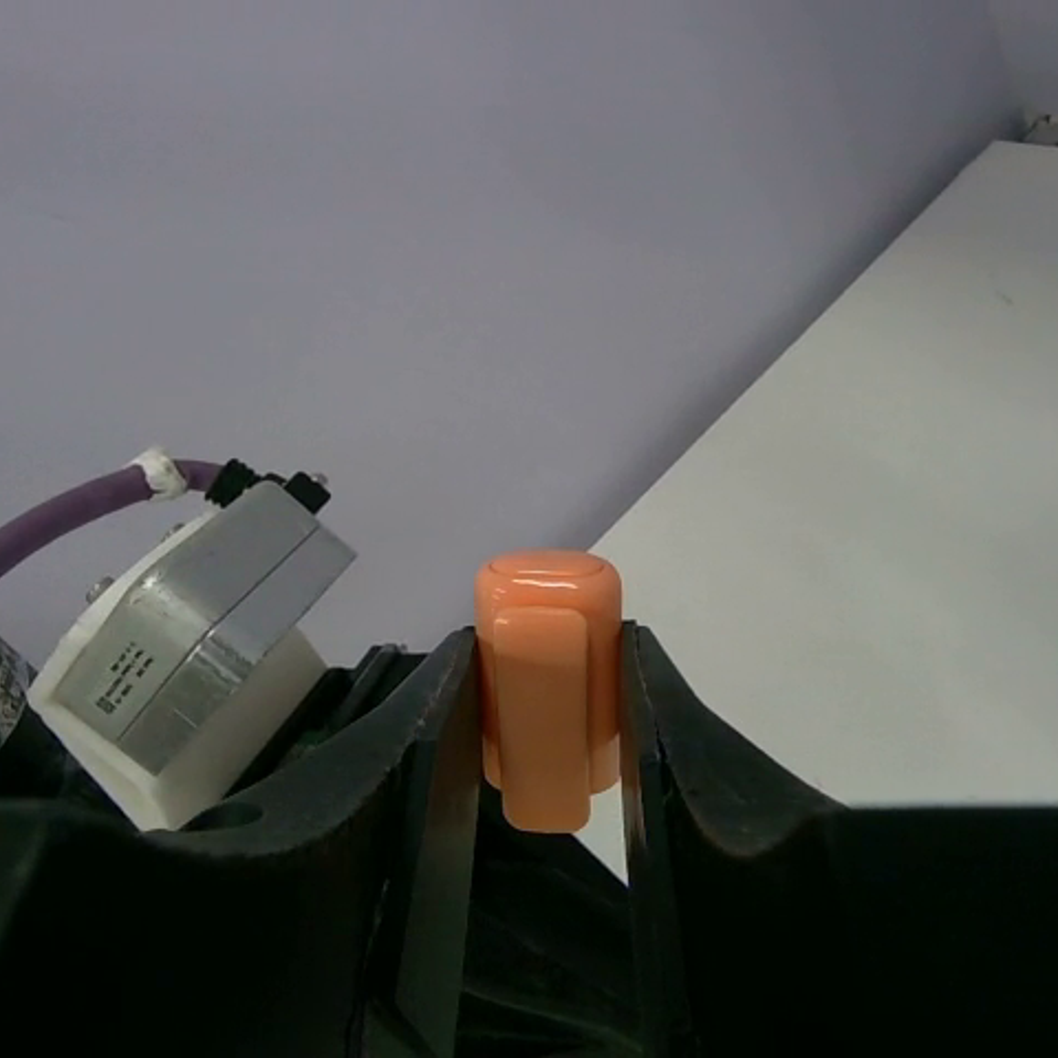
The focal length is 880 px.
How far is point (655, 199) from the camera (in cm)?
59.0
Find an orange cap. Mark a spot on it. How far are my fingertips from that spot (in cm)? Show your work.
Where the fingertips would meet: pixel (553, 648), depth: about 14.9 cm
Orange cap: pixel (543, 688), depth: about 13.3 cm
Forward = object depth - fingertip depth = 13.3 - 14.9 = -1.6 cm
Right of the fingertips: about -0.1 cm
Down from the fingertips: about 0.4 cm
Distance = sqrt(forward^2 + right^2 + down^2) = sqrt((-1.6)^2 + (-0.1)^2 + 0.4^2) = 1.7 cm
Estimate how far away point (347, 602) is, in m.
0.629
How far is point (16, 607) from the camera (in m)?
0.538
